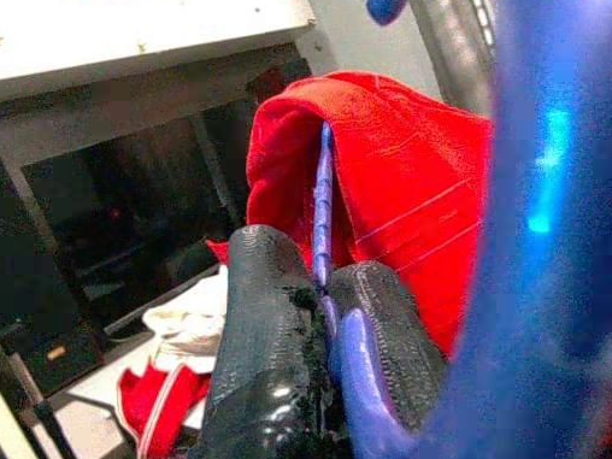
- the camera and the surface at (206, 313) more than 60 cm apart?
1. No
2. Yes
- 2.
